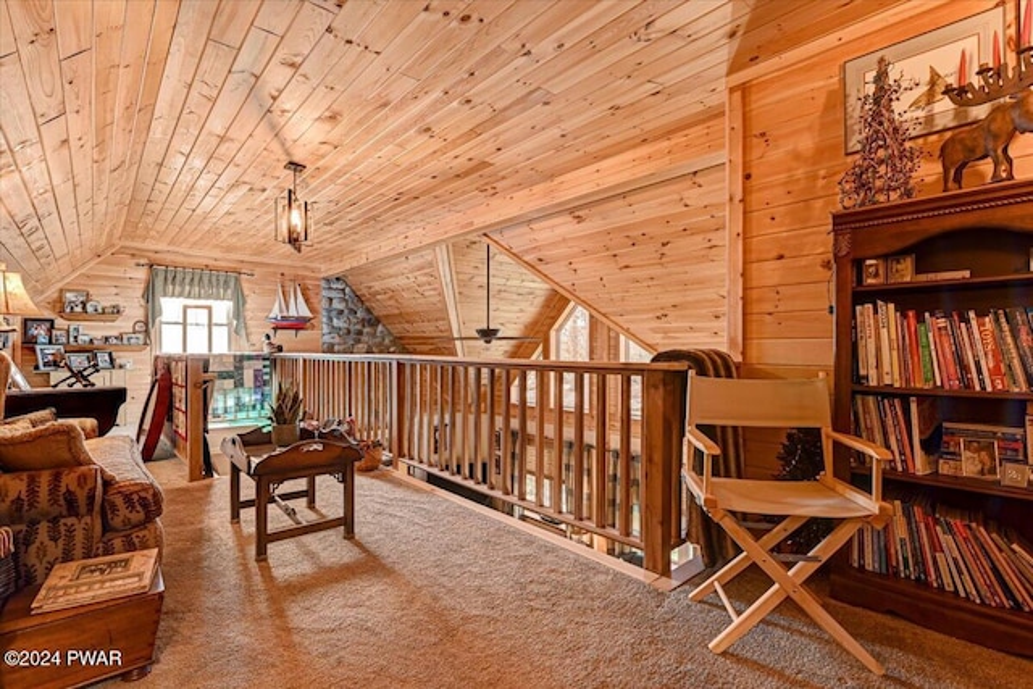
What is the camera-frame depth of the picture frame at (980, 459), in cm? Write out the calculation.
Edges: (980, 438), (980, 479)
True size across the line of sight: about 13.8 cm
Apparent size = 479 - 438 = 41 px
Focal length: about 490 px
Distance = focal length * true size / apparent size = 490 * 13.8 / 41 = 164.9 cm
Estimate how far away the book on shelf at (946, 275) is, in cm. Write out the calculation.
Edges: (914, 278), (971, 274)
True size across the line of sight: about 20.2 cm
Apparent size = sqrt((971 - 914)^2 + (278 - 274)^2) = 57 px
Distance = focal length * true size / apparent size = 490 * 20.2 / 57 = 173.6 cm
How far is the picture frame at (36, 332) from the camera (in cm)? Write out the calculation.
Edges: (21, 328), (54, 328)
True size across the line of sight: about 34.6 cm
Apparent size = 54 - 21 = 33 px
Distance = focal length * true size / apparent size = 490 * 34.6 / 33 = 513.8 cm
